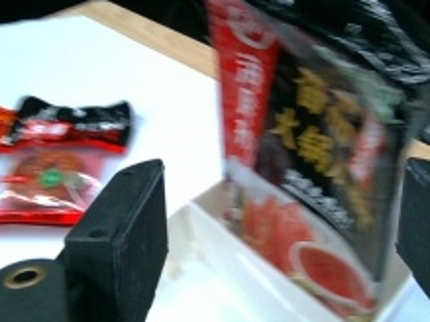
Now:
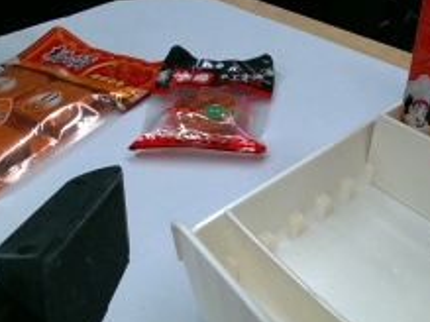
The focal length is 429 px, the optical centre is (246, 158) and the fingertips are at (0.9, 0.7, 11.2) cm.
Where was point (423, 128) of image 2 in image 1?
[232, 213]
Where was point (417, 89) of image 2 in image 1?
[229, 168]
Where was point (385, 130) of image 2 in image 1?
[196, 217]
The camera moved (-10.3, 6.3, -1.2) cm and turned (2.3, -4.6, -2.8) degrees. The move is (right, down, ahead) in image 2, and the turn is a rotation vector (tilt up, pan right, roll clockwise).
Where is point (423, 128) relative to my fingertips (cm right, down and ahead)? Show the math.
Same point in image 1: (232, 213)
Lens distortion: small
Without the rotation = (232, 213) rotated by (-2.3, 4.6, 2.8) degrees = (263, 231)
Parallax in x = 263 - 423 = -160 px
Pixels from centre = 263 - 246 = 17 px
Depth = (focal length * move right - pixels from centre * move ahead) / parallax = (429 * (-10.3) - 17 * (-1.2)) / (-160) = (-4418.7 - (-20.4)) / (-160) = -4398.3 / (-160) = 27.5 cm
Right of the camera = (x - centre x) * depth / focal length = (423 - 246) * 27.5 / 429 = 11.3 cm
Down from the camera = (y - centre y) * depth / focal length = (128 - 158) * 27.5 / 429 = -1.9 cm
Offset = (right, down, depth) - fingertips = (11.3, -1.9, 27.5) - (0.9, 0.7, 11.2) = (10.4, -2.6, 16.3) cm
Is that point where the fingertips would close? no
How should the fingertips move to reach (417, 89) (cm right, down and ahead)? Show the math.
Same point in image 1: (229, 168)
Lens distortion: small
Without the rotation = (229, 168) rotated by (-2.3, 4.6, 2.8) degrees = (263, 185)
Parallax in x = 263 - 417 = -154 px
Pixels from centre = 263 - 246 = 17 px
Depth = (focal length * move right - pixels from centre * move ahead) / parallax = (429 * (-10.3) - 17 * (-1.2)) / (-154) = (-4418.7 - (-20.4)) / (-154) = -4398.3 / (-154) = 28.6 cm
Right of the camera = (x - centre x) * depth / focal length = (417 - 246) * 28.6 / 429 = 11.4 cm
Down from the camera = (y - centre y) * depth / focal length = (89 - 158) * 28.6 / 429 = -4.6 cm
Offset = (right, down, depth) - fingertips = (11.4, -4.6, 28.6) - (0.9, 0.7, 11.2) = (10.5, -5.3, 17.4) cm
Is that point where the fingertips would close? no
